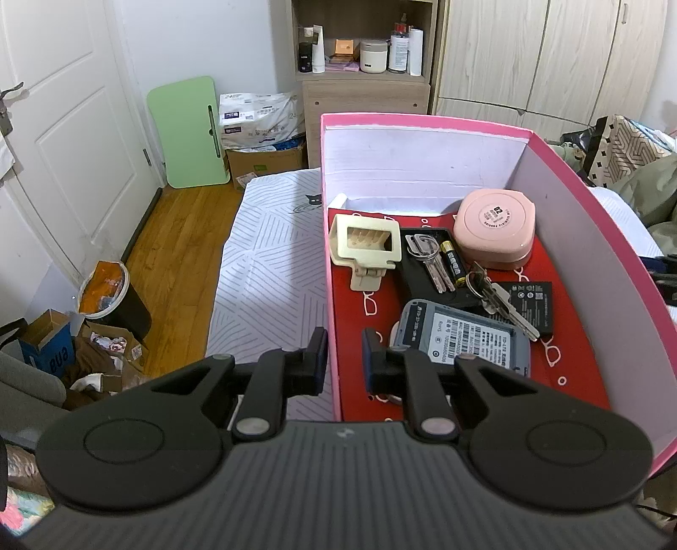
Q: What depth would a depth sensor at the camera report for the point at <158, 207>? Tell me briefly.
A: Roughly 1482 millimetres from the viewpoint.
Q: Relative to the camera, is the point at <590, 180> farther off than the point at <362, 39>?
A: No.
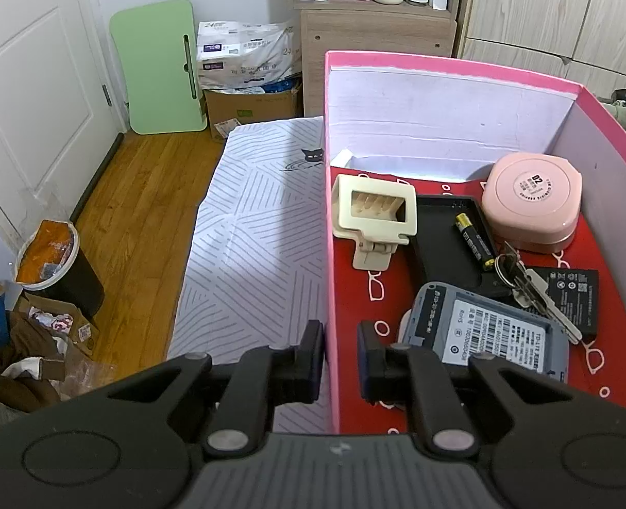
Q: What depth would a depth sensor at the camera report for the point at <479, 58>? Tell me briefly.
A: Roughly 967 millimetres from the viewpoint.
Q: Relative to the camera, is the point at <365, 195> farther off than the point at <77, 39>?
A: No.
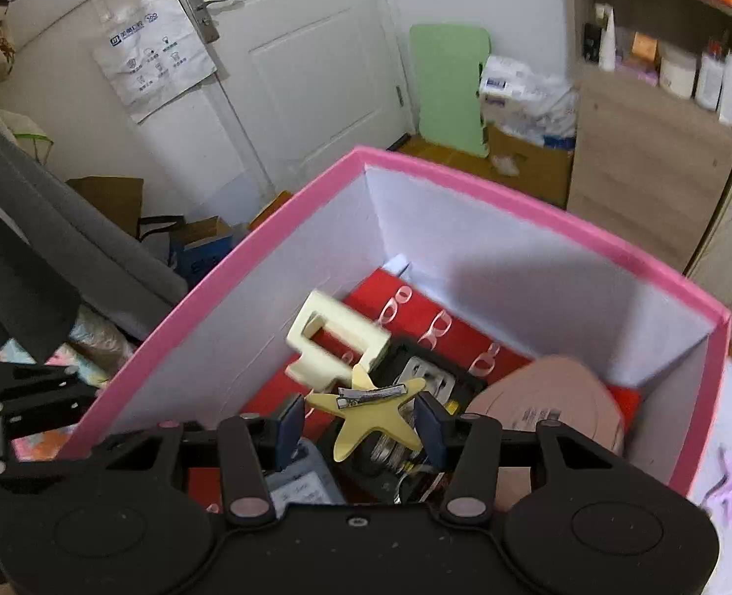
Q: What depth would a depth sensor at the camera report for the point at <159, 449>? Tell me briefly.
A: Roughly 69 millimetres from the viewpoint.
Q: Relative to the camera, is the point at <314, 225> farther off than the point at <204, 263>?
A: No.
